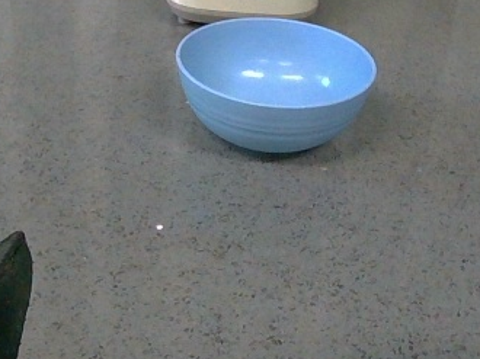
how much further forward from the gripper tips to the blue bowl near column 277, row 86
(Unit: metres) 0.327
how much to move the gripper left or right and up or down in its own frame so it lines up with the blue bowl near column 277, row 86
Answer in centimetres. right: 4.1, down: 12.4
